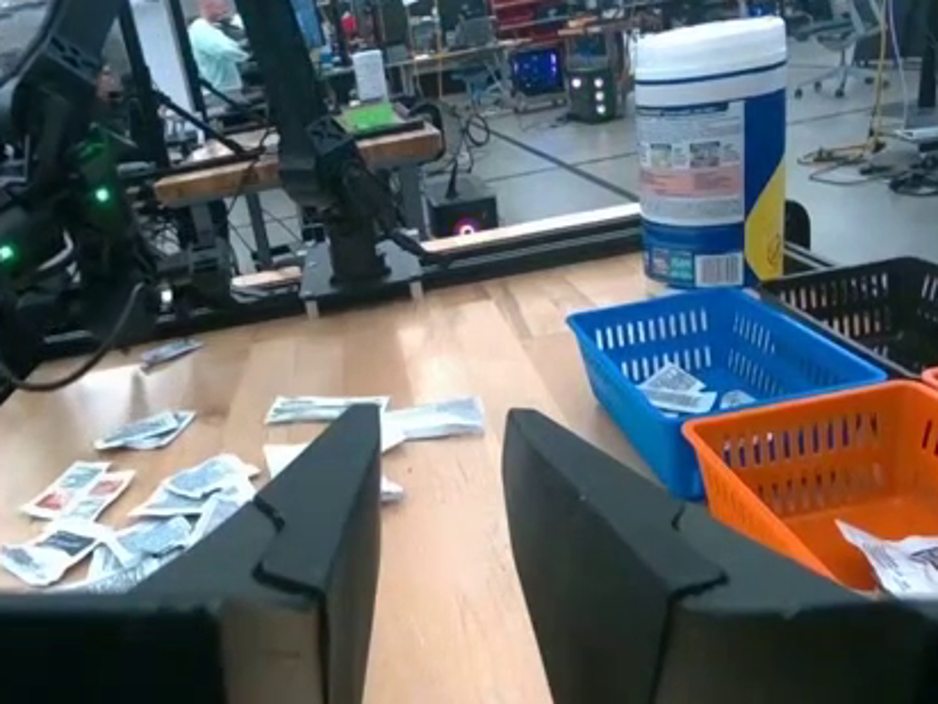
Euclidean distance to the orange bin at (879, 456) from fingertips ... 0.341 metres
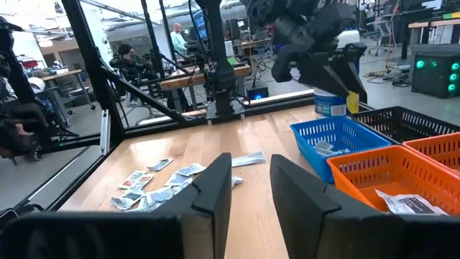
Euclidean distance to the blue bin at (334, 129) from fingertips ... 0.446 metres
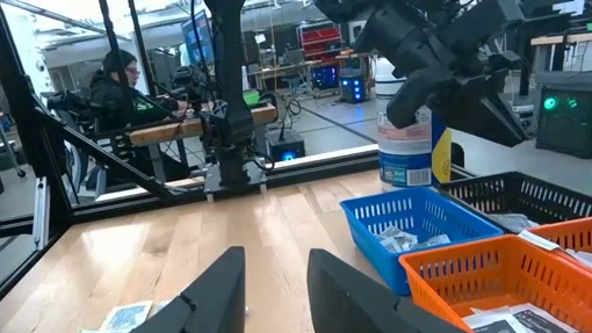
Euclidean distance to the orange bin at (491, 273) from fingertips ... 0.346 metres
